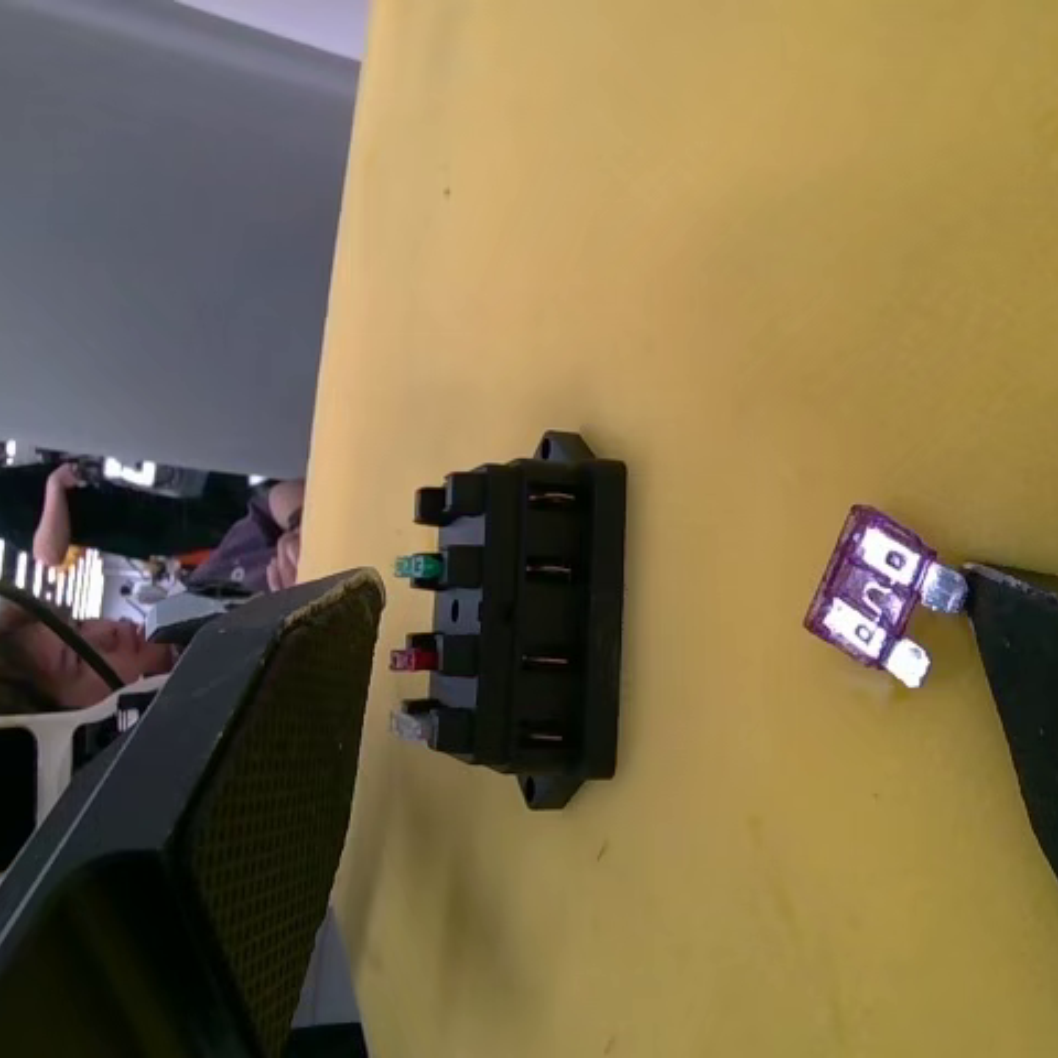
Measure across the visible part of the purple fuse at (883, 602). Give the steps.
Actual span ≈ 1.7 cm
Edges: (853, 658), (918, 538)
Span in the image = √((918 − 853)² + (658 − 538)²) = 136 px
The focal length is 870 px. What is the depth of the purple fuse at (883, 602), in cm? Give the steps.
Distance from the camera = focal length × actual span / span in the image = 870 × 1.7 / 136 = 10.9 cm
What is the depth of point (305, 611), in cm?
7.9
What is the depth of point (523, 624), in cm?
17.1
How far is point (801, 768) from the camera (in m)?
0.117
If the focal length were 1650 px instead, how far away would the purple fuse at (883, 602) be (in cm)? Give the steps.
Distance from the camera = focal length × actual span / span in the image = 1650 × 1.7 / 136 = 20.6 cm
